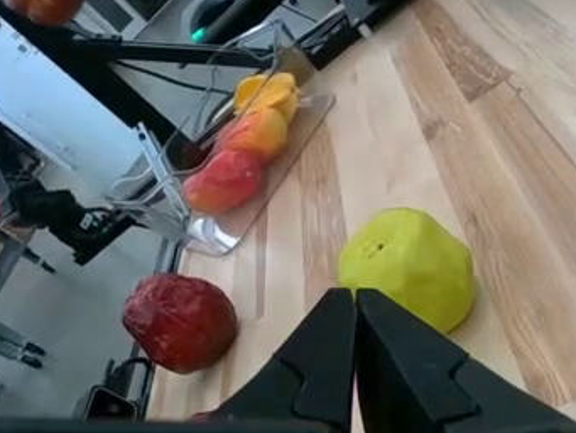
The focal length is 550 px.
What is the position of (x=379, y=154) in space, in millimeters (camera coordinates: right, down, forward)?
(81, -55, 488)

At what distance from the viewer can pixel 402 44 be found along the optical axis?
1.956 feet

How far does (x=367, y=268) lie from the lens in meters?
0.293

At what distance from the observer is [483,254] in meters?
0.328

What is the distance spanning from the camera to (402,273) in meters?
0.279

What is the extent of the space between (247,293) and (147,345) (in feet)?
0.332

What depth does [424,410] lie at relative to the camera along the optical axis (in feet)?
0.202

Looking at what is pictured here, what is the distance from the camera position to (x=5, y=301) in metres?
3.891

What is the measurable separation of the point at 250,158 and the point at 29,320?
3.910 m

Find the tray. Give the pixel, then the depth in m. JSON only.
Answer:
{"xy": [281, 169], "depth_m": 0.597}

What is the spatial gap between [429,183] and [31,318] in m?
4.119

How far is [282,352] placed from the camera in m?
0.077

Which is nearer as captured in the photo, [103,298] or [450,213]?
[450,213]

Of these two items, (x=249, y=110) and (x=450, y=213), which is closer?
(x=450, y=213)

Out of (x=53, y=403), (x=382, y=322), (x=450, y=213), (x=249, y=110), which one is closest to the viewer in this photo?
(x=382, y=322)

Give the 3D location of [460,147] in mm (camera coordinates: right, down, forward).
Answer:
(130, -51, 410)

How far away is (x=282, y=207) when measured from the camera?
552mm

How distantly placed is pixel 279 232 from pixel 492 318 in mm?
261
